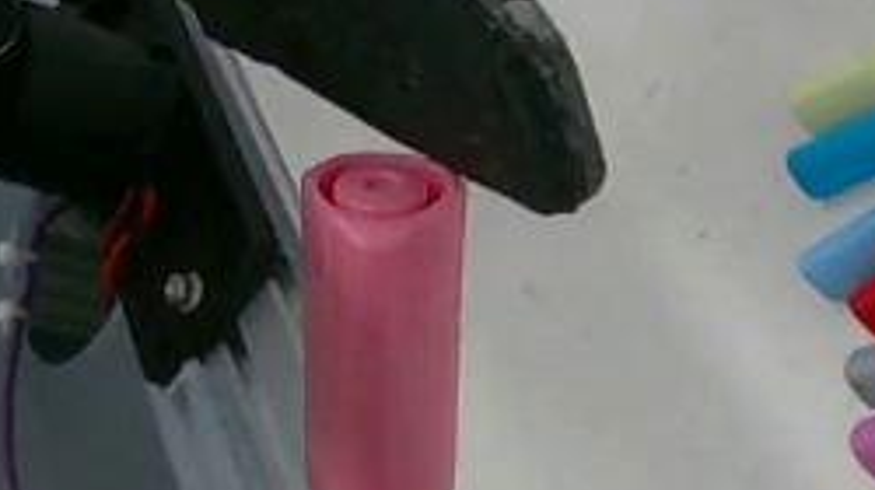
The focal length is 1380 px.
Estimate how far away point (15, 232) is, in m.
0.569
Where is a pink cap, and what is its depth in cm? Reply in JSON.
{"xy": [386, 215], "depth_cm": 9.6}
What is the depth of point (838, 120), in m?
0.287
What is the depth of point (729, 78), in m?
0.318
